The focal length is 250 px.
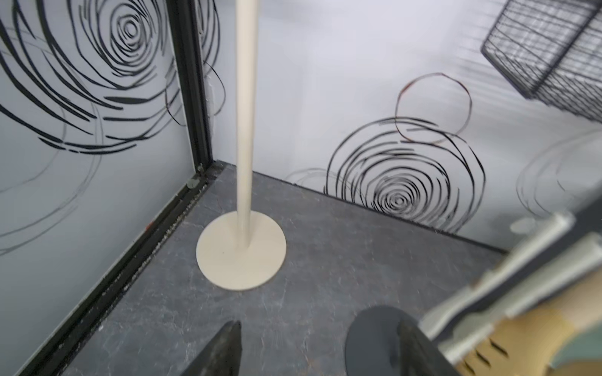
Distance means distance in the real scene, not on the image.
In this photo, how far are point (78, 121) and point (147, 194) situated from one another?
163 millimetres

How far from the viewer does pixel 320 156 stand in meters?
0.520

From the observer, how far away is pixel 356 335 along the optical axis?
35.3 cm

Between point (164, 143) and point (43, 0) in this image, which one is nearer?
point (43, 0)

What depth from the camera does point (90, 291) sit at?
1.285ft

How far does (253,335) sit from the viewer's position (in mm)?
337

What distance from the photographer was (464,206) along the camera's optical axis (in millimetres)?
502

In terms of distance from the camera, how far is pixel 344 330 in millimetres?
356

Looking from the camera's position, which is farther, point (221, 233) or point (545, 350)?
point (221, 233)

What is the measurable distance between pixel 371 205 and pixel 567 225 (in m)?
0.450

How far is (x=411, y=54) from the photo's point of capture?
1.218 ft

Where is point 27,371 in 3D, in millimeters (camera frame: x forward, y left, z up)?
(317, 317, -200)

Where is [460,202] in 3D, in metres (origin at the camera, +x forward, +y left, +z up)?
(0.501, -0.328, -0.029)

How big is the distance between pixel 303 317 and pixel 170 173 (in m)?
0.347

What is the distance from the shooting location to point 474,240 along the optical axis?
536 millimetres

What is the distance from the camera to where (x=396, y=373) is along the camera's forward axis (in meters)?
0.325

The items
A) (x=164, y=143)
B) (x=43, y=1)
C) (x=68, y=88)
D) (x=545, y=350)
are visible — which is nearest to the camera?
(x=545, y=350)

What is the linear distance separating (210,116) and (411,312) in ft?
1.642

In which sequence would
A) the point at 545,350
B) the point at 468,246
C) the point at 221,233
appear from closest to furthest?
the point at 545,350
the point at 221,233
the point at 468,246

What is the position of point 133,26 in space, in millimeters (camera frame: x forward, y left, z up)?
(344, 216, 197)

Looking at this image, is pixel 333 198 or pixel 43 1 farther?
pixel 333 198

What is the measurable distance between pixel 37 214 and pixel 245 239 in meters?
0.234

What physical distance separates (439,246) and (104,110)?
0.576 meters
